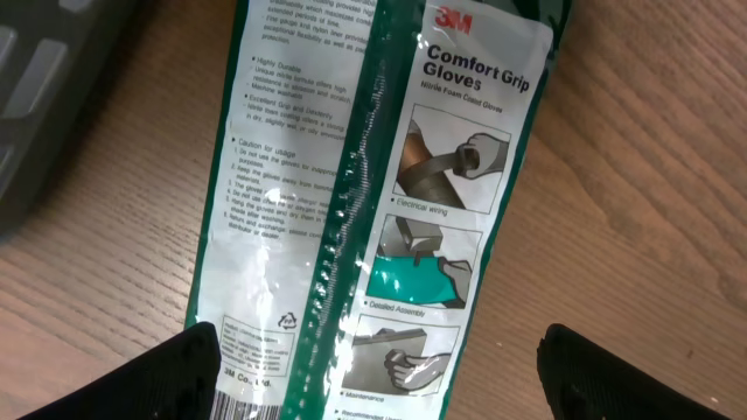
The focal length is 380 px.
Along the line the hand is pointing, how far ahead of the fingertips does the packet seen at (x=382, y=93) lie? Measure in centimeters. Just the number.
8.9
